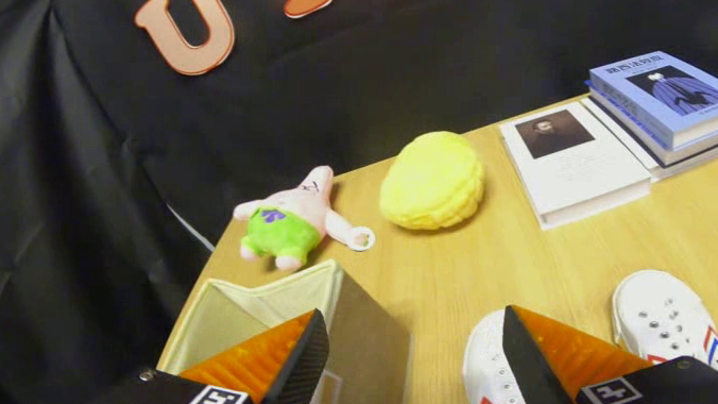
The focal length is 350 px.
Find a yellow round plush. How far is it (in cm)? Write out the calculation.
Position in the image: (432, 181)
Edge pixels: (383, 180), (482, 180)
Apparent span = 482 - 383 = 99 px
True span: about 13.8 cm
Distance = focal length * true span / apparent span = 350 * 13.8 / 99 = 48.8 cm
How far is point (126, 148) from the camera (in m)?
0.837
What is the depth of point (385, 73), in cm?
77.4
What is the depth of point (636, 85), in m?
0.461
